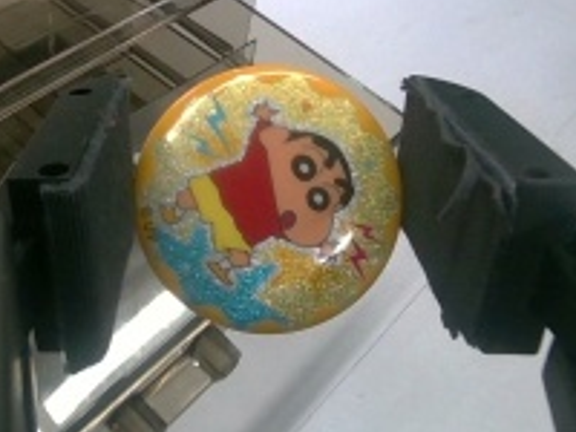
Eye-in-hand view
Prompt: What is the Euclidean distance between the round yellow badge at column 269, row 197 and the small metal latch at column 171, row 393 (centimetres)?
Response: about 7.3 centimetres

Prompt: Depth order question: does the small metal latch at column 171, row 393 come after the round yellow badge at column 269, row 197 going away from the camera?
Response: yes

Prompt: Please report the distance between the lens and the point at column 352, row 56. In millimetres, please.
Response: about 368 millimetres

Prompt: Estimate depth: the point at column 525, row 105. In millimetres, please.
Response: about 368 millimetres

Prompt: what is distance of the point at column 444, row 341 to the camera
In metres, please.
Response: about 0.265 metres

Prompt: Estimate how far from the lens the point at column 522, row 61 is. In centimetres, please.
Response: about 39.5 centimetres

